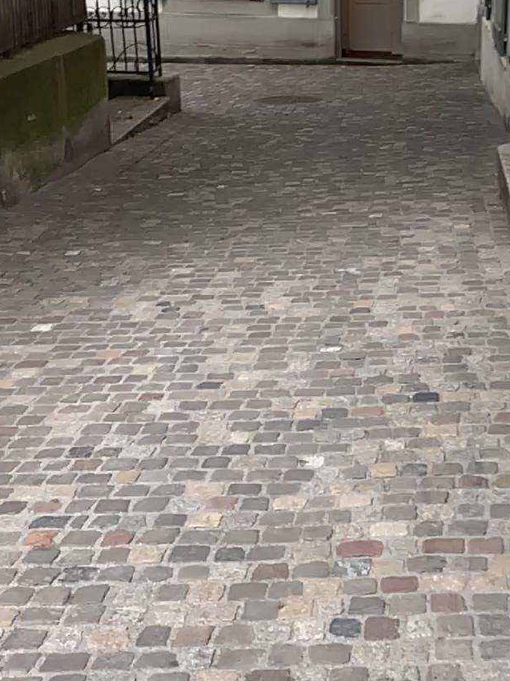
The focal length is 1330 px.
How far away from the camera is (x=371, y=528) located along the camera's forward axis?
357 centimetres

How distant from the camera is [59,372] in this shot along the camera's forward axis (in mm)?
5079

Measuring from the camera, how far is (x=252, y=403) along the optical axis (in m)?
4.57

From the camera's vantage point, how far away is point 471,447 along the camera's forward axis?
4.03m

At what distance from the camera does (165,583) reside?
3.35 m
